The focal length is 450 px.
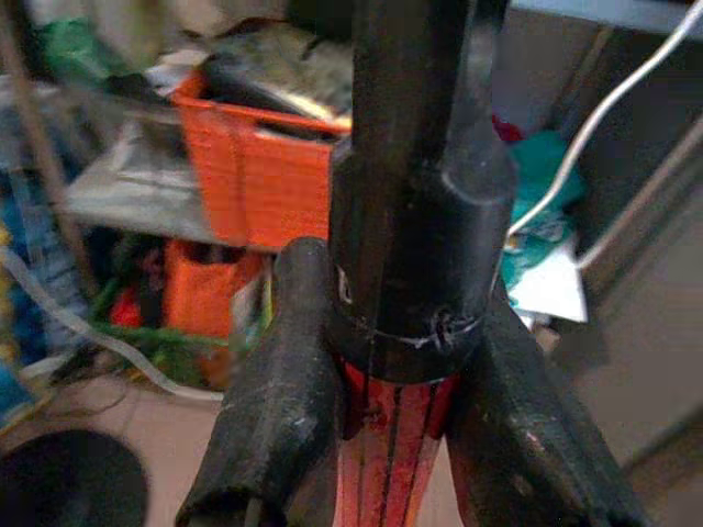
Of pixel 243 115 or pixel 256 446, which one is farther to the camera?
pixel 243 115

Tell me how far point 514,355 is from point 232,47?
616 mm

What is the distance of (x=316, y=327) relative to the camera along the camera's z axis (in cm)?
6.7

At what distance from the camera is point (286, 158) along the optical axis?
514 millimetres

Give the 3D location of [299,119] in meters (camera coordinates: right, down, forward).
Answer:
(-0.060, -0.156, 0.482)

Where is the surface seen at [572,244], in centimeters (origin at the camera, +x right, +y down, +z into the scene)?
(33.8, -3.2, 69.6)

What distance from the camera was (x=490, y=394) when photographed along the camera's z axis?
0.06 m

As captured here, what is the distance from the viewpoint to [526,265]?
0.65 m

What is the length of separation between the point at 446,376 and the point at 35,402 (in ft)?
3.50

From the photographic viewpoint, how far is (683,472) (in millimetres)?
539

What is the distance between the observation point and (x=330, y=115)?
54.1cm

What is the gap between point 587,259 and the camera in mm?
654

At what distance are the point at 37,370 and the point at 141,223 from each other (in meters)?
0.45

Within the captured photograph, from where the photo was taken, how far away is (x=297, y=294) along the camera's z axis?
2.95 inches

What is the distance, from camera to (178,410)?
0.93 m

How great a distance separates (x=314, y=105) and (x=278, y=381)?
525 mm

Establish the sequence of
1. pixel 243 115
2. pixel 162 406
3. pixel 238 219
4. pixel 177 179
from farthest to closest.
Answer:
1. pixel 162 406
2. pixel 177 179
3. pixel 238 219
4. pixel 243 115

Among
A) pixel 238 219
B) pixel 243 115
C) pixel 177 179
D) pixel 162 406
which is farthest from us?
pixel 162 406

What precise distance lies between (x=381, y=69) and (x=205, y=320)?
772mm

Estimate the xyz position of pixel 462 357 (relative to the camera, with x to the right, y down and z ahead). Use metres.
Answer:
(0.015, 0.013, 0.064)

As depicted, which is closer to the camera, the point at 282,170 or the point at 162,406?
the point at 282,170

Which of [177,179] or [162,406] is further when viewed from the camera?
[162,406]

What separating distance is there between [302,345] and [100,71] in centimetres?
66.1
